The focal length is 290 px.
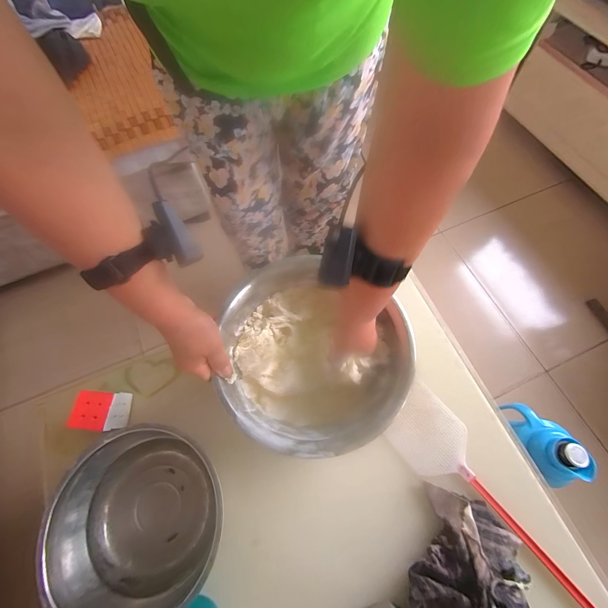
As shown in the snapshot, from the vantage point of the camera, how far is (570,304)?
3.471 feet

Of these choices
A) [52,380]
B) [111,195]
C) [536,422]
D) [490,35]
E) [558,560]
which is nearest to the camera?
[490,35]

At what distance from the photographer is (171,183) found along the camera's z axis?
0.949m

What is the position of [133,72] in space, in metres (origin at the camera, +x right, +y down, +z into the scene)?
(-0.621, -0.843, 1.046)

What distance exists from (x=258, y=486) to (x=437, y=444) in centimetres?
29.6

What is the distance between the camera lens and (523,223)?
1236 millimetres

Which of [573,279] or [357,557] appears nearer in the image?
[357,557]

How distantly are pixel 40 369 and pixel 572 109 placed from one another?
205.9cm

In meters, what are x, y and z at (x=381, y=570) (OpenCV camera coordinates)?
(0.109, 0.376, 0.404)

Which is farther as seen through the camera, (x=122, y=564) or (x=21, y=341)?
(x=21, y=341)

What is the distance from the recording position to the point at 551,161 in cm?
117.5

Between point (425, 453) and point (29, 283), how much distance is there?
1.266m

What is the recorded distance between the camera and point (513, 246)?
4.107 feet

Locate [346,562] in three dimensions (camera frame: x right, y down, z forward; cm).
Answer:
(6.2, 37.7, 41.7)

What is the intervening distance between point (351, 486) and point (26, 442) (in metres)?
1.150

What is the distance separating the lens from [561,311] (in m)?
1.073

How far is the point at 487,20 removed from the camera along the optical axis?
16.3 centimetres

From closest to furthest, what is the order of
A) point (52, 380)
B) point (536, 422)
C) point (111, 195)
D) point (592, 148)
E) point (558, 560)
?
1. point (111, 195)
2. point (558, 560)
3. point (536, 422)
4. point (52, 380)
5. point (592, 148)

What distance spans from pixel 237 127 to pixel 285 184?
20.6cm

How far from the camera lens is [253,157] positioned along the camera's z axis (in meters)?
0.536

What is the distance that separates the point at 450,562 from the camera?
38.1 cm

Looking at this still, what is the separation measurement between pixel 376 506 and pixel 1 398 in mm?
1097
